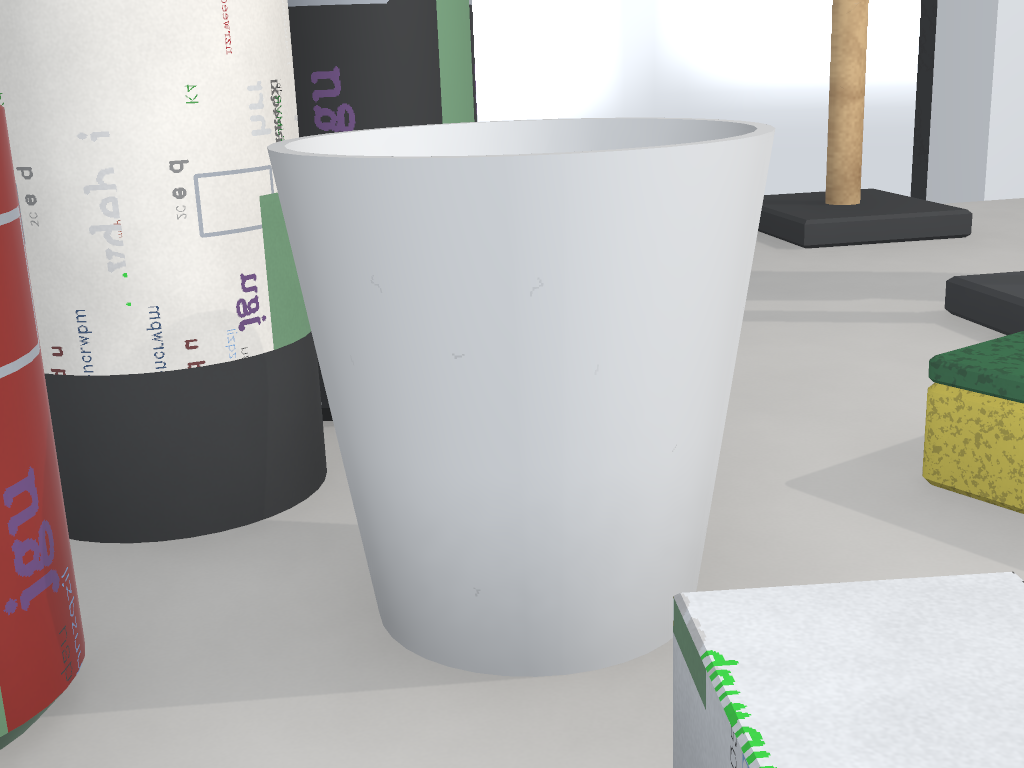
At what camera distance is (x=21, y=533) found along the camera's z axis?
183 mm

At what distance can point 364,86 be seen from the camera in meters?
0.324

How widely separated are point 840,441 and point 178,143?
187 millimetres

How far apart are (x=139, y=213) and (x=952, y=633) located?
0.183 metres

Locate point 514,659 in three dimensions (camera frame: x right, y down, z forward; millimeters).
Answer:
(0, 48, 205)

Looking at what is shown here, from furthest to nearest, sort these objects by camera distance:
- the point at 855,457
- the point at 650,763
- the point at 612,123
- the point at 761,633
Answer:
the point at 855,457 > the point at 612,123 > the point at 650,763 > the point at 761,633

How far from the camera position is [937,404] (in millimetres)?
279

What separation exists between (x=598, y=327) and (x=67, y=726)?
0.110m

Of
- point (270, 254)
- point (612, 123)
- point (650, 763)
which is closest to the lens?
point (650, 763)

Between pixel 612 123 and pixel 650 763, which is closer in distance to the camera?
pixel 650 763

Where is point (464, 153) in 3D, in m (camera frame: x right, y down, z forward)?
(-0.010, -0.049, 0.251)

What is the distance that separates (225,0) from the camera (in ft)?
0.825

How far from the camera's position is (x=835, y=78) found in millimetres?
646

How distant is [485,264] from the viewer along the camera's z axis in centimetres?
17.6

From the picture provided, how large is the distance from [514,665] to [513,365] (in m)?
0.057

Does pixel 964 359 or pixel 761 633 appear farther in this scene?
pixel 964 359

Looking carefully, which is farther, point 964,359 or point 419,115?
point 419,115

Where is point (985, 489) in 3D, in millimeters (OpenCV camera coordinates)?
(109, 24, 272)

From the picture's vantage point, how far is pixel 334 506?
0.288 meters

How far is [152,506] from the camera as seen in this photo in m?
0.268

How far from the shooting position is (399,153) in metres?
0.244

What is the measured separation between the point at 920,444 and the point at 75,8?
0.231 metres

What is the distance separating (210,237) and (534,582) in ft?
0.372
